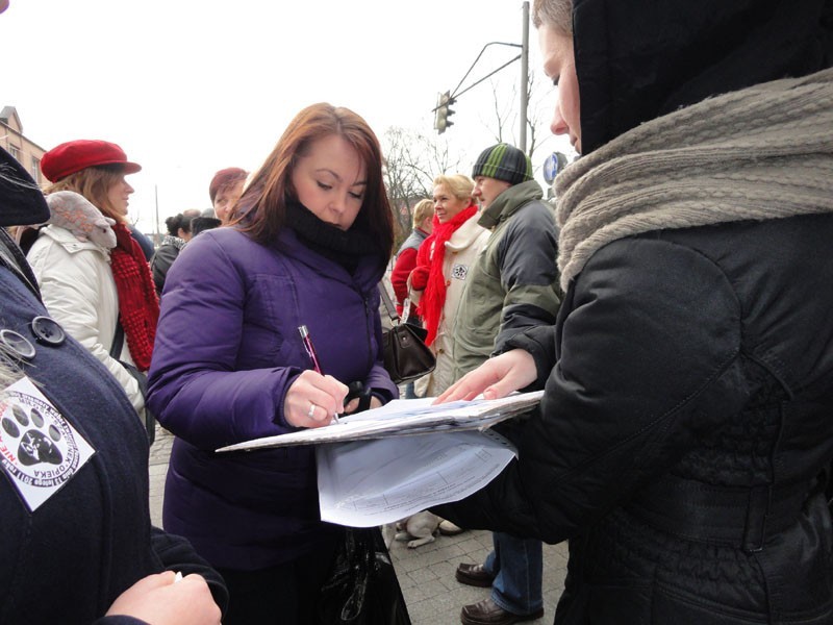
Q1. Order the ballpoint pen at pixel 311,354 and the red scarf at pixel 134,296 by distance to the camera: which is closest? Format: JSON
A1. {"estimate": "ballpoint pen"}

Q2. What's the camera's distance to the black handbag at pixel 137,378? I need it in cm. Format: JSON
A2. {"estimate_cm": 151.2}

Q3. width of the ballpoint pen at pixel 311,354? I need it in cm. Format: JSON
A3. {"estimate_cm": 1.1}

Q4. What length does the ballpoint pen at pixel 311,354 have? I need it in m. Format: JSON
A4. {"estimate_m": 0.151}

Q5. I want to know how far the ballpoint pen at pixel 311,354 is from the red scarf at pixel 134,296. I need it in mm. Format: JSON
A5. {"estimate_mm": 806}

